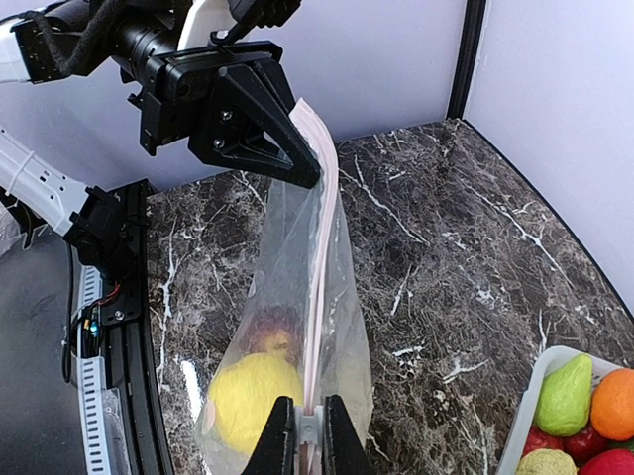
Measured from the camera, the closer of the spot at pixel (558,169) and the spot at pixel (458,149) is the spot at pixel (558,169).
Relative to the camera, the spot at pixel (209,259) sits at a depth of 49.8 cm.
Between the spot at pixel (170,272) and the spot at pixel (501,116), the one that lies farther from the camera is the spot at pixel (501,116).
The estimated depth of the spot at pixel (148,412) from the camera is 35.5 cm.
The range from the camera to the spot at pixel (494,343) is 38.7 cm.
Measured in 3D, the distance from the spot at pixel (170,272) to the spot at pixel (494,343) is 47.4 cm.
